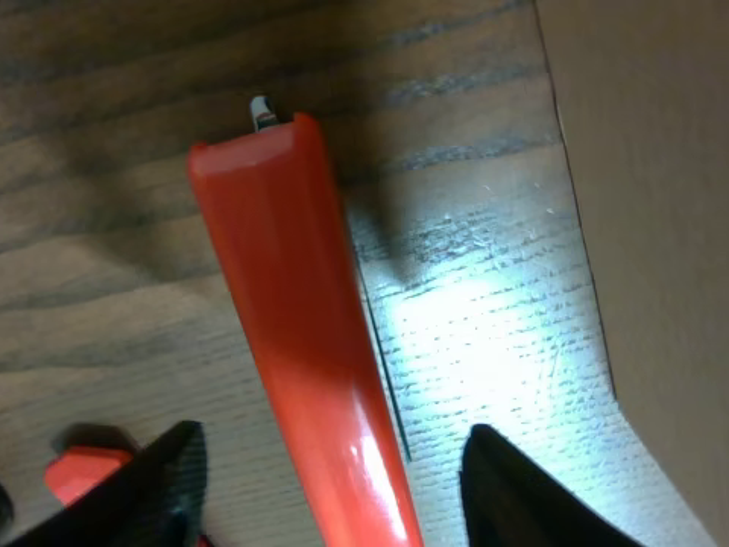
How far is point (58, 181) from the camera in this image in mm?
102

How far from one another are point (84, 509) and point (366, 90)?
3.32 inches

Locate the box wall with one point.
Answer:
(708,228)

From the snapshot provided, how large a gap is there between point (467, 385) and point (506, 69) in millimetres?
77

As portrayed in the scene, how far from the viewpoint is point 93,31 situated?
9.0 centimetres

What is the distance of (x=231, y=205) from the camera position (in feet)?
0.248

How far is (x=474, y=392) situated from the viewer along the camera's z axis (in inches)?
5.25

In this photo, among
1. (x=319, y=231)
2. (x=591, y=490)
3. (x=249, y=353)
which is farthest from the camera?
(x=591, y=490)

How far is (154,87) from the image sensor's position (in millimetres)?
95

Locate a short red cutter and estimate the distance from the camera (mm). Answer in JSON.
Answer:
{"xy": [296, 304], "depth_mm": 81}

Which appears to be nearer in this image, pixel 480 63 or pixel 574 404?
pixel 480 63

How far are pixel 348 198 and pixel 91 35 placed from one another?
0.059 meters

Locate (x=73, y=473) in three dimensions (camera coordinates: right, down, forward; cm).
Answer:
(-8.0, 5.5, 12.9)

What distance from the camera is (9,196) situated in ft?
0.338

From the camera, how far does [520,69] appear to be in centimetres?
9.8

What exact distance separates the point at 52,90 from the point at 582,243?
118mm

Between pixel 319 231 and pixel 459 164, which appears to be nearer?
pixel 319 231

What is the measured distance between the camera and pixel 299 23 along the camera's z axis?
0.092m

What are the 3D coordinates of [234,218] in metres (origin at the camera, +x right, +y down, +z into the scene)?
(-0.020, -0.009, 0.076)
